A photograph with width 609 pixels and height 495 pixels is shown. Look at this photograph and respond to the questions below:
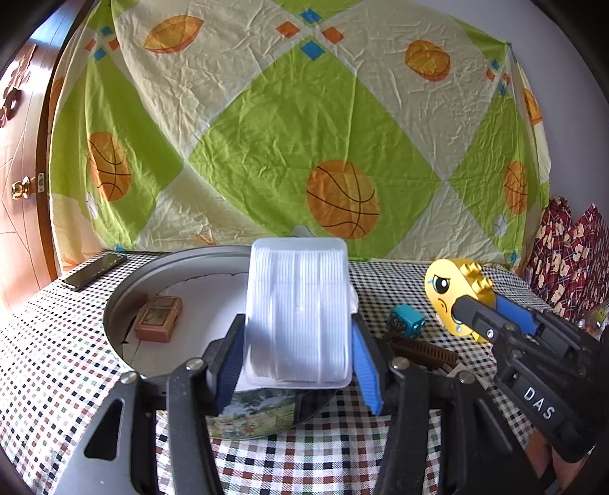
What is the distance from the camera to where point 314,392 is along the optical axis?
148 millimetres

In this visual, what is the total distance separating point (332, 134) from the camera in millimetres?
382

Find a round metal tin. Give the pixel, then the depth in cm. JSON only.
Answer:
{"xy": [114, 316], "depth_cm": 17.8}

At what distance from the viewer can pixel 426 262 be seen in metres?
0.519

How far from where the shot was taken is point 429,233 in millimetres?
485

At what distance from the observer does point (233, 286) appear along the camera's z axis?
1.111 feet

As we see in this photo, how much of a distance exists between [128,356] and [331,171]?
425 millimetres

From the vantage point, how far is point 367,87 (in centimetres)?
34.5

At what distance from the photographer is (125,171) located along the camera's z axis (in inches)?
14.42

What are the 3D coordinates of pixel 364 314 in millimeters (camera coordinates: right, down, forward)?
(95, 77, 316)

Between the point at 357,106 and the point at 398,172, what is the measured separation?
157mm

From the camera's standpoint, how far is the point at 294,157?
1.299 feet

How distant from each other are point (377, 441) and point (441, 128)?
1.845 ft

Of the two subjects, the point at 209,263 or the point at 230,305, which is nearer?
the point at 230,305

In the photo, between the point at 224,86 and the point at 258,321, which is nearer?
the point at 258,321

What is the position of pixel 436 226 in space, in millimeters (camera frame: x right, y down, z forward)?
(328, -80, 476)

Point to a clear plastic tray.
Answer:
(299,312)

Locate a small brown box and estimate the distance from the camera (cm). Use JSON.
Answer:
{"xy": [158, 318], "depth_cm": 22.3}

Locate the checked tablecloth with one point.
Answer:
(46, 366)

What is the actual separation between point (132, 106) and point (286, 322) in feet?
1.779

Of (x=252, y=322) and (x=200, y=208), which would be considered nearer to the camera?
(x=252, y=322)
